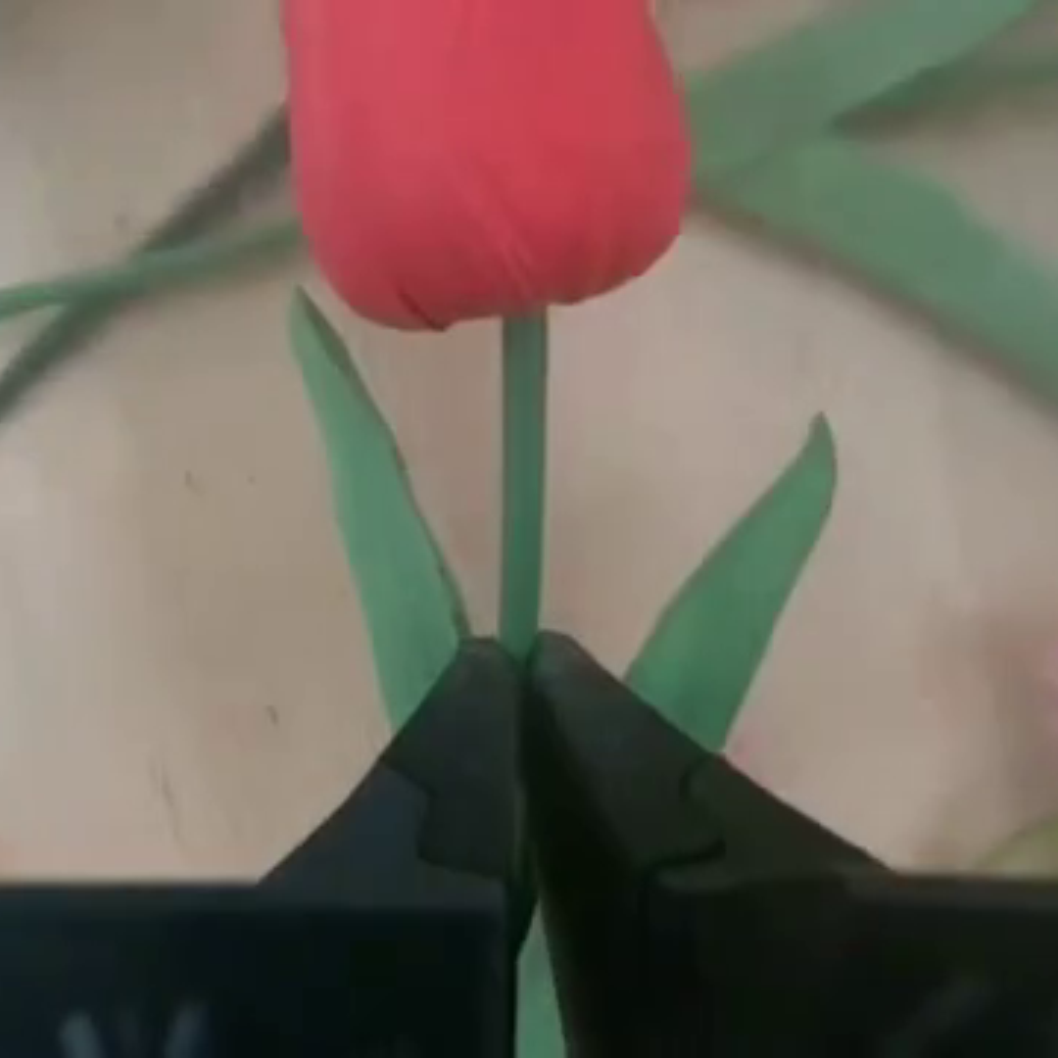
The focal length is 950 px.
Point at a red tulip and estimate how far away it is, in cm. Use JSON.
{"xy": [492, 142], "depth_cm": 8.7}
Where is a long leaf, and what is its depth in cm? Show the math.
Location: (830, 195)
Endpoints: (935, 322), (990, 228)
Span in the image = √((990 − 935)² + (322 − 228)²) = 109 px
Actual span ≈ 1.8 cm
Distance from the camera = focal length × actual span ÷ span in the image = 950 × 1.8 ÷ 109 = 15.7 cm
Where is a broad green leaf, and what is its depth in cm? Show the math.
Location: (407, 589)
Endpoints: (335, 513), (411, 493)
Span in the image = √((411 − 335)² + (513 − 493)²) = 79 px
Actual span ≈ 1.4 cm
Distance from the camera = focal length × actual span ÷ span in the image = 950 × 1.4 ÷ 79 = 16.8 cm
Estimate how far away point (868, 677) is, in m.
0.167
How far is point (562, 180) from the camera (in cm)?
8.9
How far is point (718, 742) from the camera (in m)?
0.169
